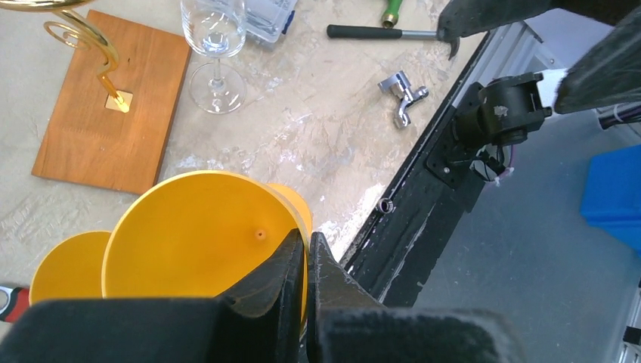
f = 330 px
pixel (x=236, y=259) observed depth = 18.6 cm.
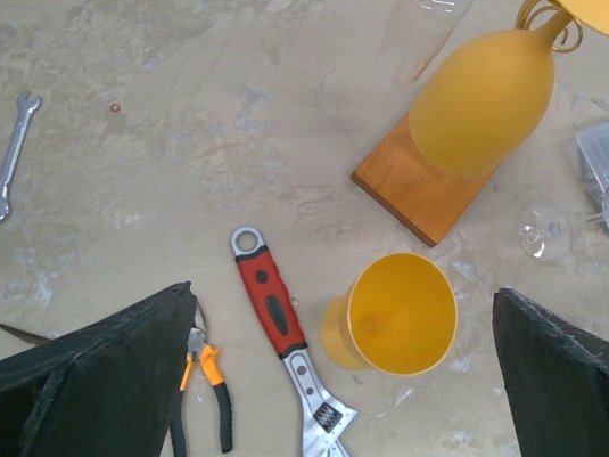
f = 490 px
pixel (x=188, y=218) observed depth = 51.1 cm.
